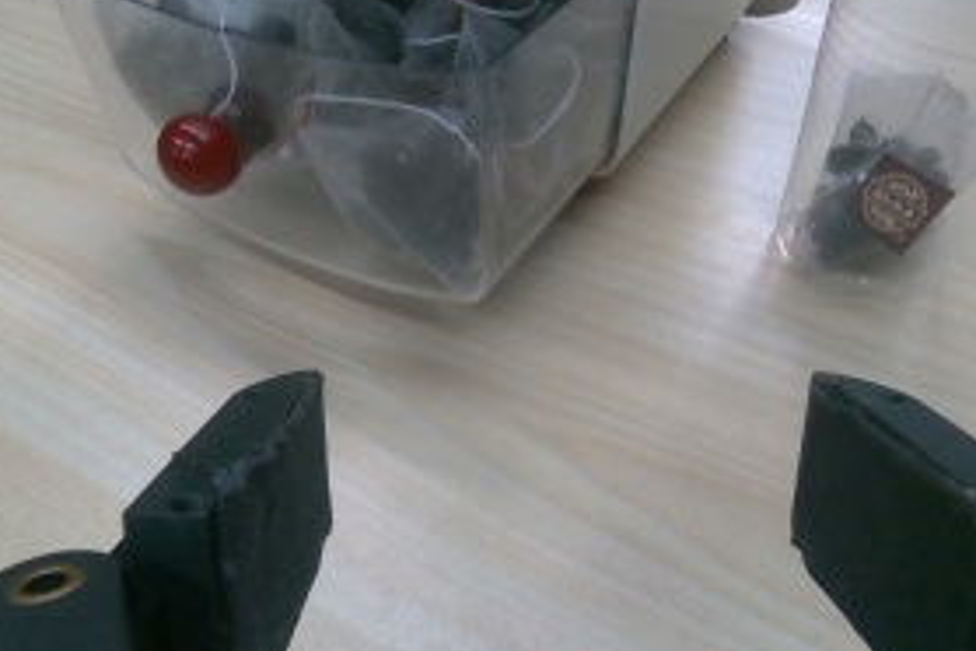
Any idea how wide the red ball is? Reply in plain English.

The width of the red ball is 17 millimeters.

